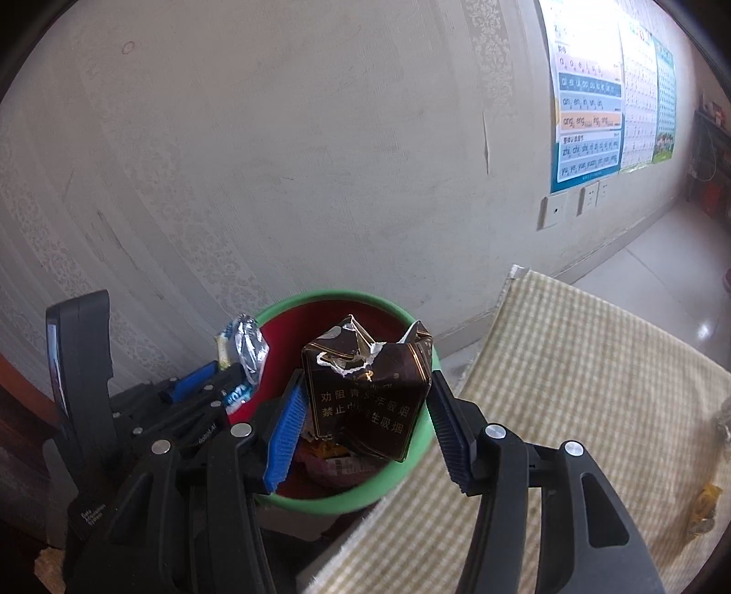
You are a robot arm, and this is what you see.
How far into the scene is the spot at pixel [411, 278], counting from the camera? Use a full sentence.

Looking through the camera, the spot at pixel [411, 278] is about 53.9 cm away.

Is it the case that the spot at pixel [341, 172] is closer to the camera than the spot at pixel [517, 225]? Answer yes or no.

yes

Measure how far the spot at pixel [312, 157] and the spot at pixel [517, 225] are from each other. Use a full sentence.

As the crow flies, the spot at pixel [312, 157] to the spot at pixel [517, 225] is 45.5 cm.

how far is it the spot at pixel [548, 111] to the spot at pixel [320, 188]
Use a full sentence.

From the spot at pixel [548, 111] to the spot at pixel [320, 188] it is 46.9 cm.

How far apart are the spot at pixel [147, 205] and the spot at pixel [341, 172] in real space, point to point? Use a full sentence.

The real-world distance between the spot at pixel [147, 205] and the spot at pixel [341, 172] is approximately 28.1 cm.

